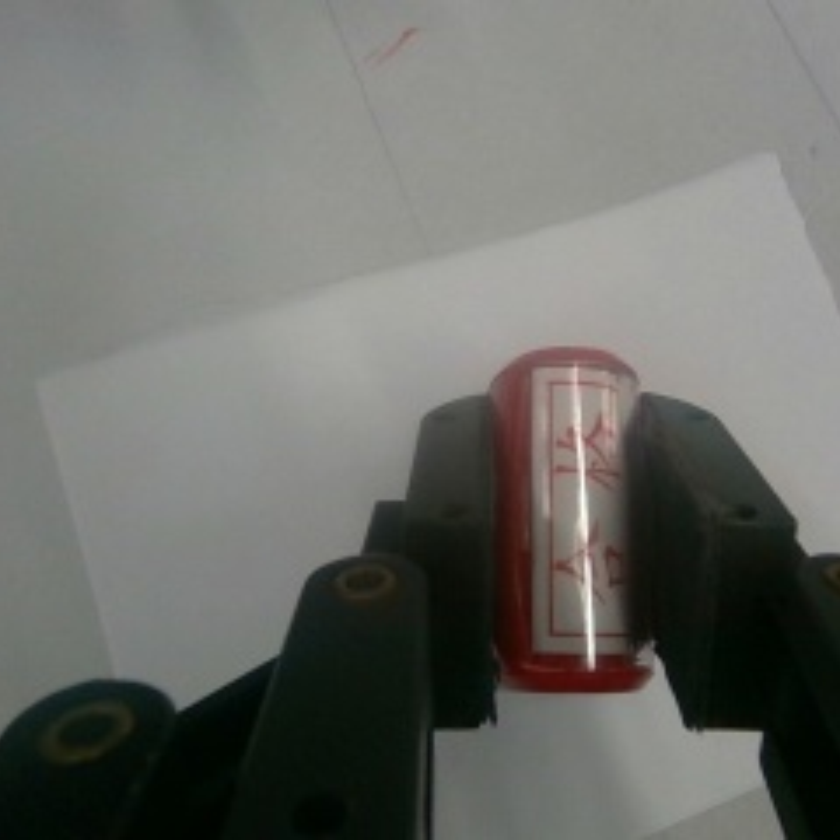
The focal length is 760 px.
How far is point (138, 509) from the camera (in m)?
0.133
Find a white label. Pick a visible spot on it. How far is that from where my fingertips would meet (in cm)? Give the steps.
Where the fingertips would meet: pixel (556, 463), depth ≈ 11.2 cm
White label: pixel (582, 397), depth ≈ 9.4 cm
Ahead = object depth − fingertip depth = 9.4 − 11.2 = -1.8 cm
Right of the fingertips ≈ 0.2 cm
Down from the fingertips ≈ -0.9 cm
Total distance = √(ahead² + right² + down²) = √((-1.8)² + 0.2² + (-0.9)²) = 2.0 cm
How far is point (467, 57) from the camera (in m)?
0.161
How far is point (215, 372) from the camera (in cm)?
14.0
